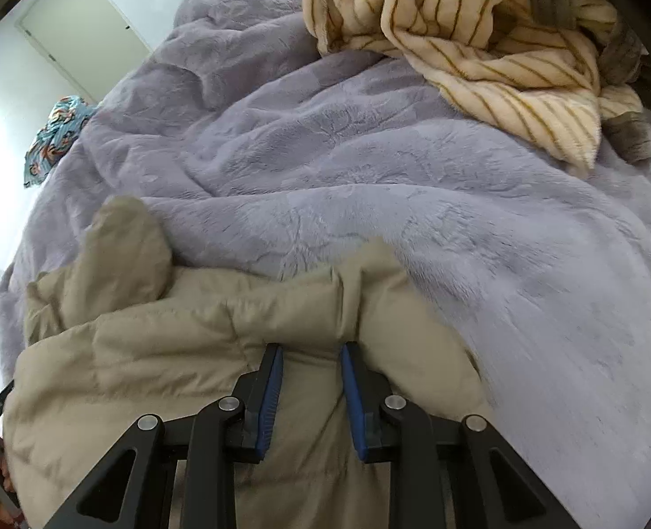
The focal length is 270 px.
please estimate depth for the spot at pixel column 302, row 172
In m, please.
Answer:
0.200
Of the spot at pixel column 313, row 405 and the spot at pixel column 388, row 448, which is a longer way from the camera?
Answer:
spot at pixel column 313, row 405
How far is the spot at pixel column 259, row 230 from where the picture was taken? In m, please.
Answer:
0.162
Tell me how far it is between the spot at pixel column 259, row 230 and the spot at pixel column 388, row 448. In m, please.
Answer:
0.136
